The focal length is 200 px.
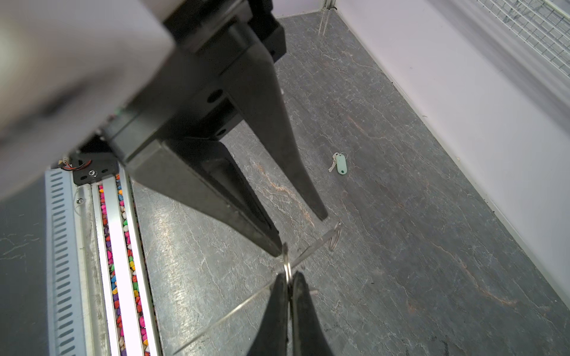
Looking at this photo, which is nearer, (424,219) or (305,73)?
(424,219)

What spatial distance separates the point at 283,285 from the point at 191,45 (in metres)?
0.092

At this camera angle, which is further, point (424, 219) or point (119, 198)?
point (424, 219)

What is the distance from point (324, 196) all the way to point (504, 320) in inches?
15.69

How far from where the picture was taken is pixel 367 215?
42.5cm

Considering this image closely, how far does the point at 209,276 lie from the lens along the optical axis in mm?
349

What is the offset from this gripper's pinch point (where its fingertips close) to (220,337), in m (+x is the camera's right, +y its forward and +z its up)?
(-0.107, 0.224, -0.194)

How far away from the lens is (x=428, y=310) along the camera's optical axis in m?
0.369

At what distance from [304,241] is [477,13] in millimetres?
556

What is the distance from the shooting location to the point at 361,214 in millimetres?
425

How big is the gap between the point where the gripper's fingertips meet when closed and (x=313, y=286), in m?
0.306

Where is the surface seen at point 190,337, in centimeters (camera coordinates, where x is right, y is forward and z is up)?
(-15.2, 31.4, -24.2)

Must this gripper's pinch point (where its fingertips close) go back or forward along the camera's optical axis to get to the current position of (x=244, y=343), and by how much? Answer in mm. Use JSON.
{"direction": "forward", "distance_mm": 224}

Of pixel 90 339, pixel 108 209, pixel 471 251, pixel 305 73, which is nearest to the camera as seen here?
pixel 90 339

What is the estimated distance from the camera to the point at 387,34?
0.580 metres

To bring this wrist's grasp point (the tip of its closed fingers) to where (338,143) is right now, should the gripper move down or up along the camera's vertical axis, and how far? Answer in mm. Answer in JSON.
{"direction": "up", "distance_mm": 118}

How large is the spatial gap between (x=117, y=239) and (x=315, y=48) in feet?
2.156

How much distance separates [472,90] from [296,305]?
598 millimetres

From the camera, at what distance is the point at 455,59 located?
18.03 inches

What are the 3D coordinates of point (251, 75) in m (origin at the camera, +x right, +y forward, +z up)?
(-0.012, 0.069, 0.032)

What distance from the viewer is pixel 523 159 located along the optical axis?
1.333 feet

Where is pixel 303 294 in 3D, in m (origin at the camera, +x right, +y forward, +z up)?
(0.007, 0.080, -0.045)

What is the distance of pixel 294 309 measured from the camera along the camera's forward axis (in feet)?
0.243

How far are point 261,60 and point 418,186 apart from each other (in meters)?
0.513

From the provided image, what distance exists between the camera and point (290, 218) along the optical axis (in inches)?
15.89

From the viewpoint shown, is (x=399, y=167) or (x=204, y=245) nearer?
(x=204, y=245)

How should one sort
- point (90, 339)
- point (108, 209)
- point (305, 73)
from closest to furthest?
point (90, 339), point (108, 209), point (305, 73)
